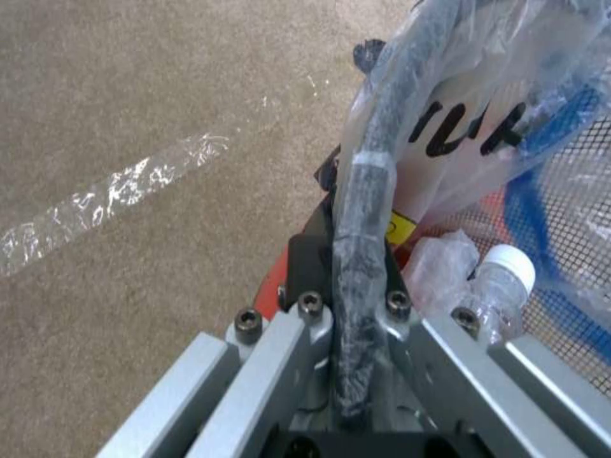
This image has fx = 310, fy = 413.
Depth estimate for the spot at pixel (320, 331), please. No need to be exact.
Answer:
Roughly 10 centimeters
What depth does the camera see the spot at pixel (508, 438) at? No need to be exact.
Answer:
Roughly 6 centimeters
In this photo, does the spot at pixel (128, 180) lie less than 29 centimeters from the point the shot was taken from? True or false?
Answer:
False
Work out how far the spot at pixel (221, 30) is from the camera's viewpoint. No need to be exact.
Answer:
Roughly 60 centimeters
please estimate depth for the spot at pixel (249, 146)
No need to be exact.
Answer:
Roughly 52 centimeters
Is the spot at pixel (107, 423) less than 90 centimeters from the camera? True or false?
Answer:
True
What's the distance from my viewpoint to the spot at pixel (211, 124)? No need to be exact.
Answer:
Roughly 52 centimeters
